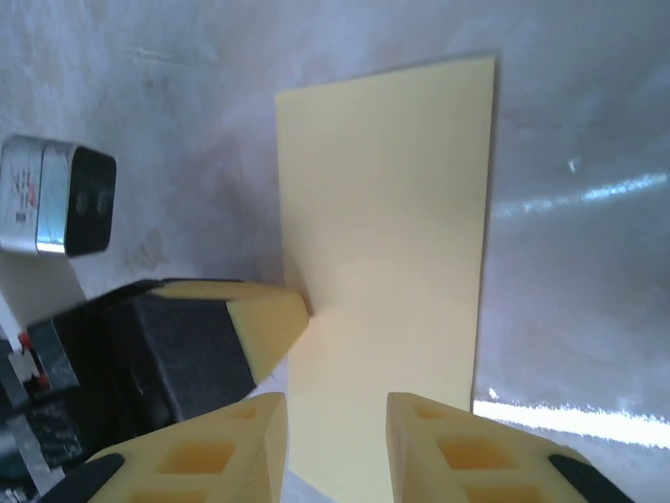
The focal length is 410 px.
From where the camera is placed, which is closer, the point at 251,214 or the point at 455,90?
the point at 455,90

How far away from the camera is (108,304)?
0.489 feet

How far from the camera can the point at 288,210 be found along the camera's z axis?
18.0cm

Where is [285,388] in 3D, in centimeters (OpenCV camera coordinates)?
(-2.5, 6.5, 20.4)

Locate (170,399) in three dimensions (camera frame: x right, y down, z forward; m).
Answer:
(-0.056, 0.049, 0.138)

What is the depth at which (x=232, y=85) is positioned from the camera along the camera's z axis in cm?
19.1

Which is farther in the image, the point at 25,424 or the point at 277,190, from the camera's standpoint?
the point at 277,190

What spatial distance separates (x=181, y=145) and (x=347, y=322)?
13.9cm

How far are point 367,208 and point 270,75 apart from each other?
0.073 m

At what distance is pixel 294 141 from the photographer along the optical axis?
171mm

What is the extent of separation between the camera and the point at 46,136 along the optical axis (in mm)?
376

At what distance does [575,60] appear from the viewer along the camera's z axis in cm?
10.3

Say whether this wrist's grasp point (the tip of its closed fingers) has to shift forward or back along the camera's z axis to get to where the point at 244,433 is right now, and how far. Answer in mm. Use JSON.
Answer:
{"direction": "back", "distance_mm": 23}

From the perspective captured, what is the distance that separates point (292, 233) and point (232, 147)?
0.180 feet

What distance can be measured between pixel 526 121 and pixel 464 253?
0.042 metres

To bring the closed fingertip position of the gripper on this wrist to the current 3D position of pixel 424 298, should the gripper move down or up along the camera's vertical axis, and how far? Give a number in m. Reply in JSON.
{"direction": "up", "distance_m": 0.021}

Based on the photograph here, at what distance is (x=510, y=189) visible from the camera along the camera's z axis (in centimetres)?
11.8

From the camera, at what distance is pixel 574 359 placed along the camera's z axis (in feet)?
0.377

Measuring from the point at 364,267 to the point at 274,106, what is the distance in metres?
0.080

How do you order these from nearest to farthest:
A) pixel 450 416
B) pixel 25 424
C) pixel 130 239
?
1. pixel 450 416
2. pixel 25 424
3. pixel 130 239

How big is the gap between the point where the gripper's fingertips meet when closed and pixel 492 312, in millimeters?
62

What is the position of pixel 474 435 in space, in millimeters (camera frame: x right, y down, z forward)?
(24, 31, 70)

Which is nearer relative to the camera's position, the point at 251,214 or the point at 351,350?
the point at 351,350

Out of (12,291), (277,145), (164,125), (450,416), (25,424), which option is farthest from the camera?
(164,125)

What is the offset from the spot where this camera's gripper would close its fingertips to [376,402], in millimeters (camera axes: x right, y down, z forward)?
(16, 24, 72)

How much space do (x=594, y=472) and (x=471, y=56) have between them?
0.354 ft

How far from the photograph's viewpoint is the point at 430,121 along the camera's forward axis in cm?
13.1
